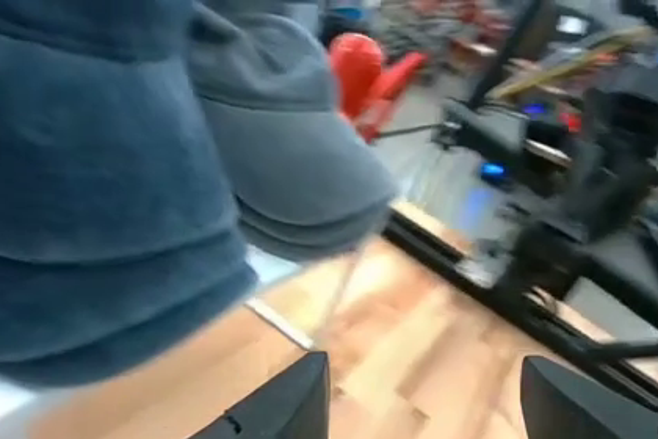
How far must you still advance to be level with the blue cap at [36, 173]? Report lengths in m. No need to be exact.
0.10 m

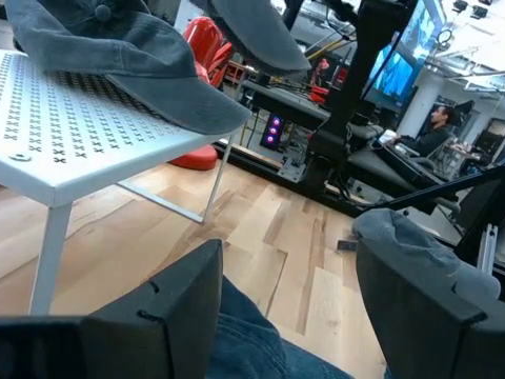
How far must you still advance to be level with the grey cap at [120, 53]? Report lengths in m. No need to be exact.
0.25 m

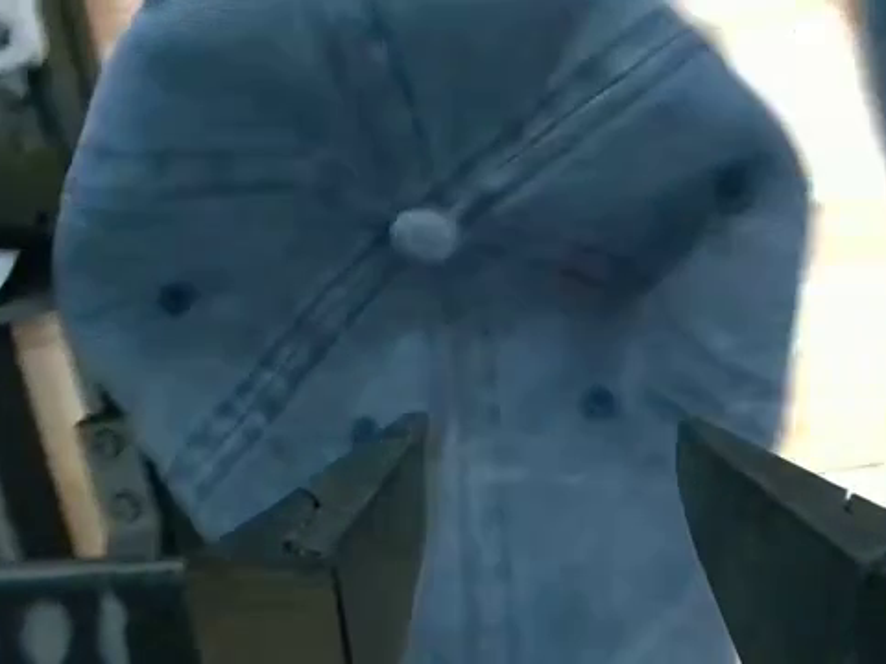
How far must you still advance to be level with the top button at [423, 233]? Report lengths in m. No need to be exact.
0.05 m

